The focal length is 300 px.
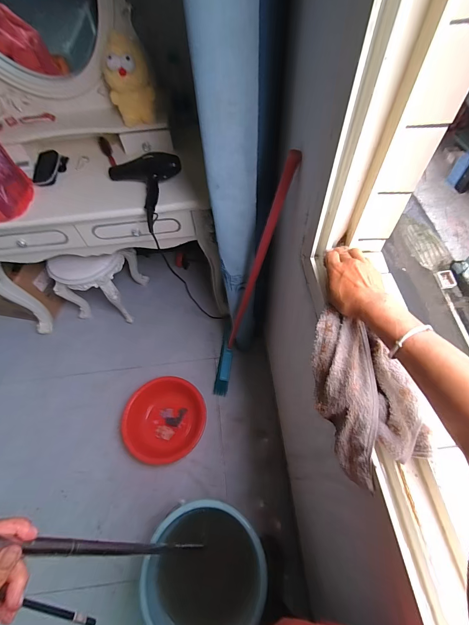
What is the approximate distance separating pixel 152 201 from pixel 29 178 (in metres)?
0.460

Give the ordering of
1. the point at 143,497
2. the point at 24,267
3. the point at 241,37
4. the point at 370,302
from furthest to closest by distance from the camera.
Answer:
the point at 24,267
the point at 143,497
the point at 241,37
the point at 370,302

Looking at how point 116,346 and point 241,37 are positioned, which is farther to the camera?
point 116,346

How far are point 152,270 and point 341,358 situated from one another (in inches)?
56.56

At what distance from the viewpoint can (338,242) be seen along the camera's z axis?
0.555m

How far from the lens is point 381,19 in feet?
0.934

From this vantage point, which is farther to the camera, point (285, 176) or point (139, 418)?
point (139, 418)

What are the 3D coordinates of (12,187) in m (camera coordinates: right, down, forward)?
(-0.700, -0.394, 0.941)

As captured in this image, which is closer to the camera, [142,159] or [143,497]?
[142,159]

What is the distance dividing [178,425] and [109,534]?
0.456 metres

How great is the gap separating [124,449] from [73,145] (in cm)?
121.8

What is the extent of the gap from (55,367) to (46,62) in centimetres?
134.7

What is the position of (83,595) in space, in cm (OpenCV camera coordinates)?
(-57.1, 107.1, 111.1)

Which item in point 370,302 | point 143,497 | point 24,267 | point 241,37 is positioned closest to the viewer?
point 370,302

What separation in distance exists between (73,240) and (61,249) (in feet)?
0.274

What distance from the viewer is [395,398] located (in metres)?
0.382

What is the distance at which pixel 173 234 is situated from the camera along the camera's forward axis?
1.058 metres

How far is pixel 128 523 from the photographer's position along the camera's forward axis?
1140mm

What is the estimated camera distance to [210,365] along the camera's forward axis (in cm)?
143.9

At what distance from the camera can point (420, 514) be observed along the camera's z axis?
370 millimetres

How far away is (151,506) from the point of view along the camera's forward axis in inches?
45.92

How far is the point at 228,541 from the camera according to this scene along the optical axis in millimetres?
979

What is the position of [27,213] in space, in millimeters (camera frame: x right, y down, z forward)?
(-671, -319, 965)
